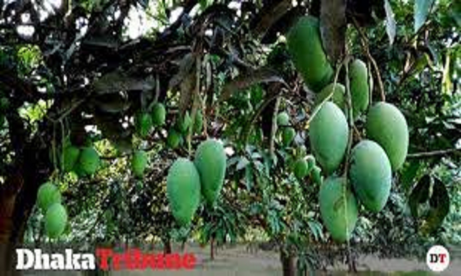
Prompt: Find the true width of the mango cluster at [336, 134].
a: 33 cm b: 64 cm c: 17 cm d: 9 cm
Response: c

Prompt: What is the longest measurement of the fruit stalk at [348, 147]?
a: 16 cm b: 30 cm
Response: b

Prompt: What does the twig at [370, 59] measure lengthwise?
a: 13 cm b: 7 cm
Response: a

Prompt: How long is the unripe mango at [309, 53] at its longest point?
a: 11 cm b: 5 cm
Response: a

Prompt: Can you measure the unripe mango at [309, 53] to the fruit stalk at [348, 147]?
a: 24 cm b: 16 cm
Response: b

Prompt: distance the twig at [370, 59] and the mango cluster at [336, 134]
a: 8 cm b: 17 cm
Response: b

